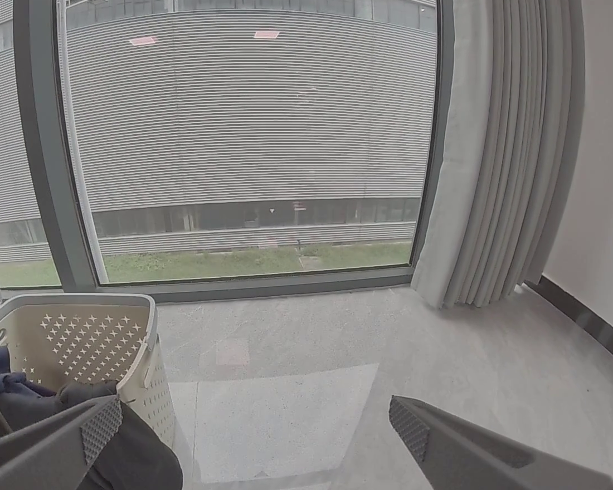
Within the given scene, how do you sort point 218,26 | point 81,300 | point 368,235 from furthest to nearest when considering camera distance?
1. point 368,235
2. point 218,26
3. point 81,300

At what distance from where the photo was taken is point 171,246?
1.055 metres

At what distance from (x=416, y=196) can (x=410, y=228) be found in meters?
0.148

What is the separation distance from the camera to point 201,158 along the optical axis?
37.93 inches

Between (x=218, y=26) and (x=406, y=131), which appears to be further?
(x=406, y=131)

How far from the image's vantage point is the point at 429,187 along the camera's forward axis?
4.065 feet

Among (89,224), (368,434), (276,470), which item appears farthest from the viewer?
(89,224)

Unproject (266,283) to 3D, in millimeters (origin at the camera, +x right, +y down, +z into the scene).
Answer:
(-158, 157, 1162)

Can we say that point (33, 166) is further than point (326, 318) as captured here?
No

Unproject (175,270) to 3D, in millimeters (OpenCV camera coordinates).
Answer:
(-527, 106, 1099)

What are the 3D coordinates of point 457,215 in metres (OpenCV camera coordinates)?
(0.532, -0.104, 0.989)

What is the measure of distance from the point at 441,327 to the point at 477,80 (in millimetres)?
856

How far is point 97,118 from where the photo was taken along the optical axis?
0.792 meters

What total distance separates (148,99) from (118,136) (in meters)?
0.170

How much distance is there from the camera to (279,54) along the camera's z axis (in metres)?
0.897

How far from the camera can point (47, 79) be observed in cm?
62.4

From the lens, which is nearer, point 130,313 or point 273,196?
point 130,313

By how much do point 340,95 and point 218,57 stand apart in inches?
17.85

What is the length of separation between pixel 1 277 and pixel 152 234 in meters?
0.791

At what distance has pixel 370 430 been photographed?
65.1 cm

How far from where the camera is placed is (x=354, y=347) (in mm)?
930

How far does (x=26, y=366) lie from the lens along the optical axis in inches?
16.98

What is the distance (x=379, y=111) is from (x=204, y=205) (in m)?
0.763
